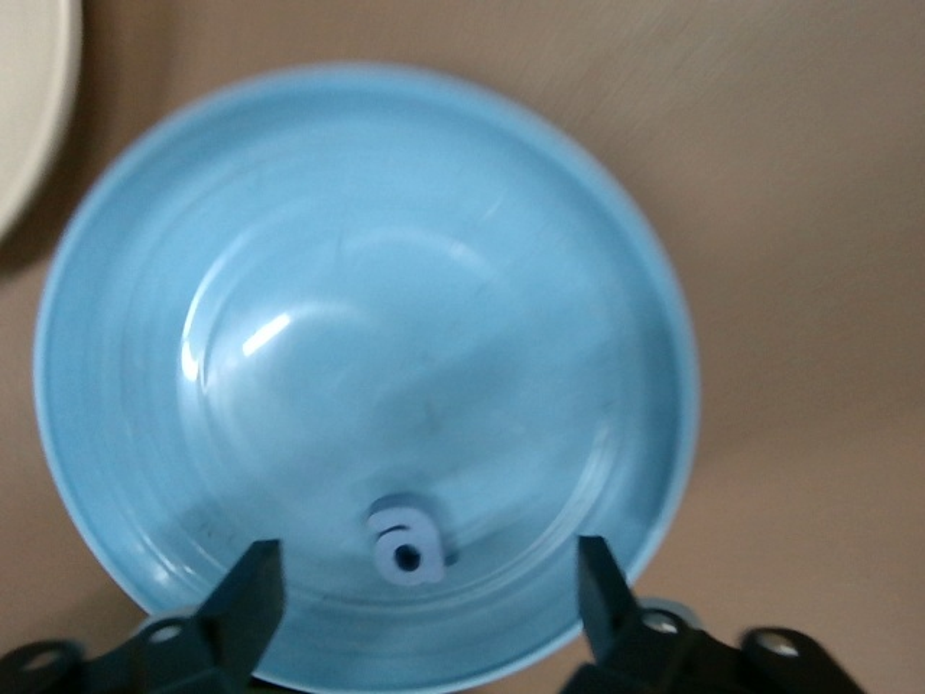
Relative to my fingers, the blue plate @ column 354, row 297 is on my left.
For the fingertips to be even with the blue plate @ column 354, row 297, the arm must advance 2.7 centimetres.
In the gripper's camera frame, the direction toward the blue plate @ column 354, row 297 is up.
